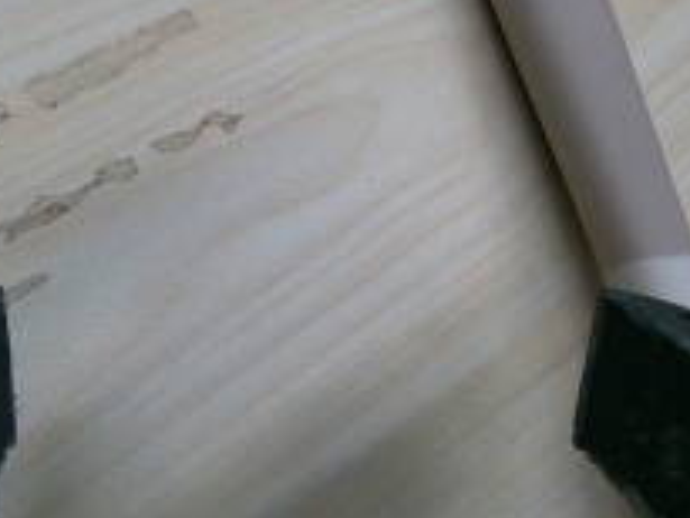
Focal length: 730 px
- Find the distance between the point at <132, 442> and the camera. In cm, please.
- 11.4 cm, roughly.
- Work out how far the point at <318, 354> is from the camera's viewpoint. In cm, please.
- 12.7 cm.
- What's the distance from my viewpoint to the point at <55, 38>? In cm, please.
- The camera is 14.4 cm from the point at <55, 38>.
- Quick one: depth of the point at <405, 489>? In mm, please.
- Depth: 121 mm.
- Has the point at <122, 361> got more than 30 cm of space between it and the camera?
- No.
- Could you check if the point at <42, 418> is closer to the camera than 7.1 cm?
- No.
